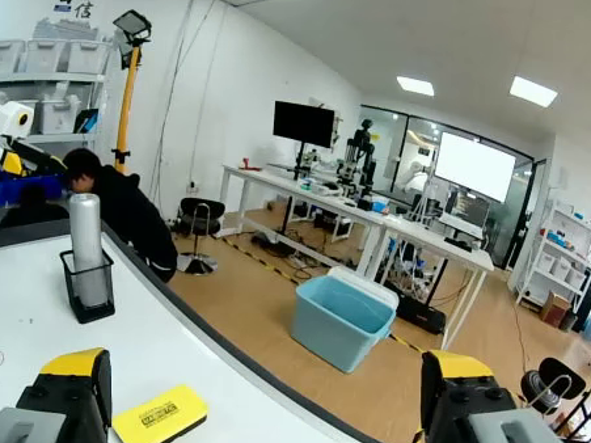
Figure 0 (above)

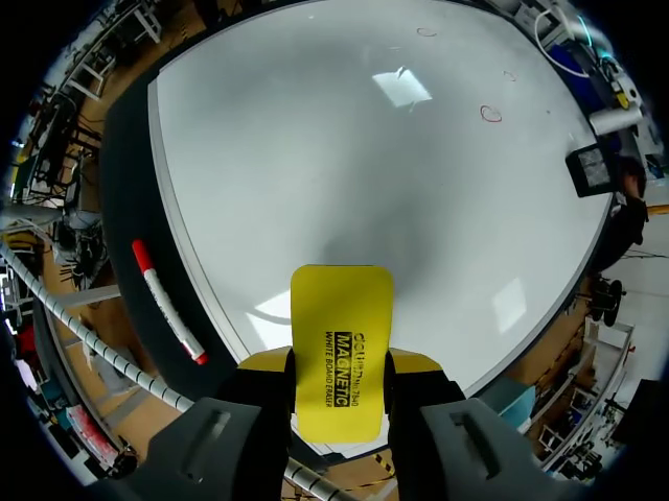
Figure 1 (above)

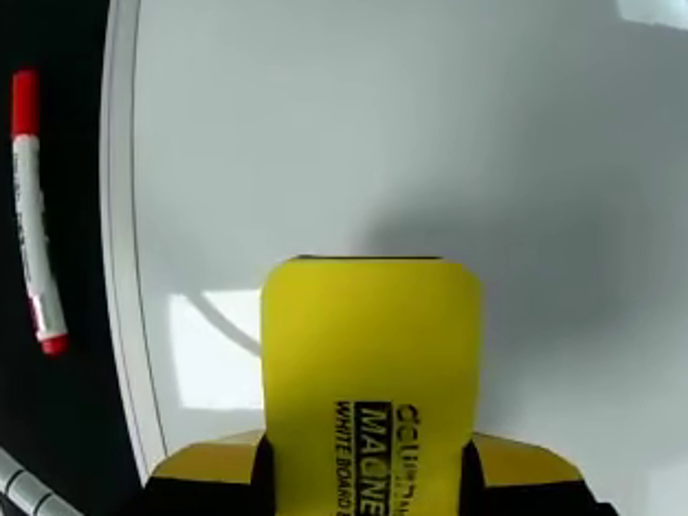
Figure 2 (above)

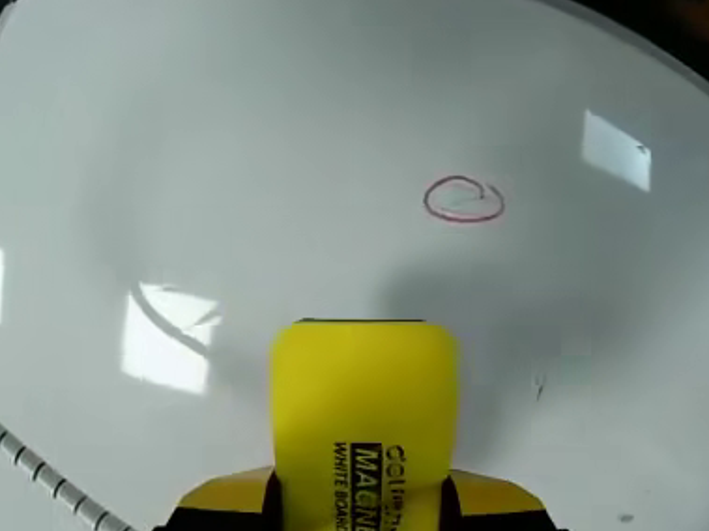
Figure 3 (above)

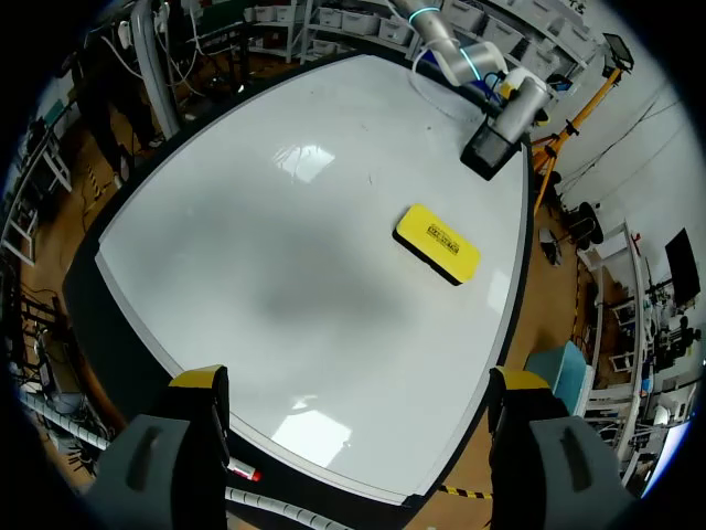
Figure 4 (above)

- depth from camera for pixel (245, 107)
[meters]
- 0.32 m
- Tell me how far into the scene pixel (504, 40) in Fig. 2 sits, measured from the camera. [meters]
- 0.17 m
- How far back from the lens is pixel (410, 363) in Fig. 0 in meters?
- 1.50 m
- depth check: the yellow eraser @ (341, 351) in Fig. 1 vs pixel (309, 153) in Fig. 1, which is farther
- Pixel (309, 153) in Fig. 1
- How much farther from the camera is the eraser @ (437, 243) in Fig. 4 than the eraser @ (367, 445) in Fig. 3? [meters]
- 0.17 m
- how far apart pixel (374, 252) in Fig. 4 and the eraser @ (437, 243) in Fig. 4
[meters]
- 0.07 m
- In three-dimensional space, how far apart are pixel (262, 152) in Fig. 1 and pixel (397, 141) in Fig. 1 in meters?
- 0.12 m
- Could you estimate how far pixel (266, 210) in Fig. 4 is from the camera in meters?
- 0.26 m
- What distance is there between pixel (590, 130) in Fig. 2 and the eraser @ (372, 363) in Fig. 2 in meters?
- 0.15 m
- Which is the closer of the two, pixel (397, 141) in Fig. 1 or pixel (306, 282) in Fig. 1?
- Pixel (306, 282) in Fig. 1
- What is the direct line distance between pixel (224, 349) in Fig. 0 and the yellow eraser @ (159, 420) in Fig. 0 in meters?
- 0.18 m
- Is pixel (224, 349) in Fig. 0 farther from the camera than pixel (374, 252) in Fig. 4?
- Yes
